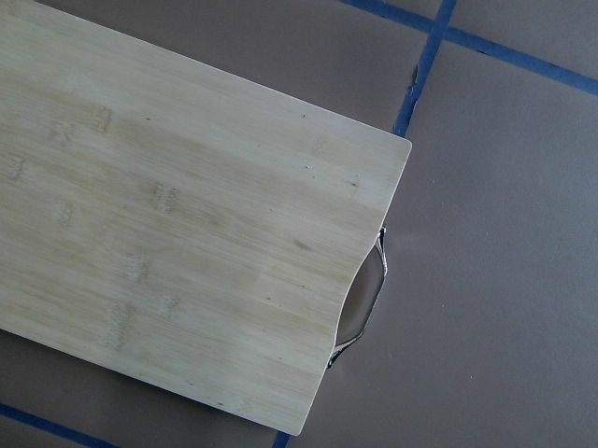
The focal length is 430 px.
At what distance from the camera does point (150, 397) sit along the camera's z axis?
1.127ft

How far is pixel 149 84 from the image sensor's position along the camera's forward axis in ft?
1.045

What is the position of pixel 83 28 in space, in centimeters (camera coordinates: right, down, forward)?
(-16.0, -14.4, 31.8)

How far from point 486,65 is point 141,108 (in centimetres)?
25.8

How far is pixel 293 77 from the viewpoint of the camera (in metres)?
0.325

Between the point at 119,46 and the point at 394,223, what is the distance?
0.244m

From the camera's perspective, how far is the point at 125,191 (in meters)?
0.319

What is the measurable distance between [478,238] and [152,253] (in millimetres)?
247

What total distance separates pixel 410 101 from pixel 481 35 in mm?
71

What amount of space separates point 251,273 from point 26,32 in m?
0.244

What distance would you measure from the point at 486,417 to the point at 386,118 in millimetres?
248

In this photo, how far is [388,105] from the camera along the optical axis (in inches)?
12.78

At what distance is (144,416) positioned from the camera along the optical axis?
34.5cm

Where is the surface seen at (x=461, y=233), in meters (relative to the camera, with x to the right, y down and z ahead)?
(0.123, 0.009, 0.331)

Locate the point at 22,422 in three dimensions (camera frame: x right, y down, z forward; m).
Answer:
(-0.225, 0.163, 0.349)

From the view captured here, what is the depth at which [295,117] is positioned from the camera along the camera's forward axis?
0.318 metres

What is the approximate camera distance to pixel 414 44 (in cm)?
32.2

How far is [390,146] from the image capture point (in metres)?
0.318
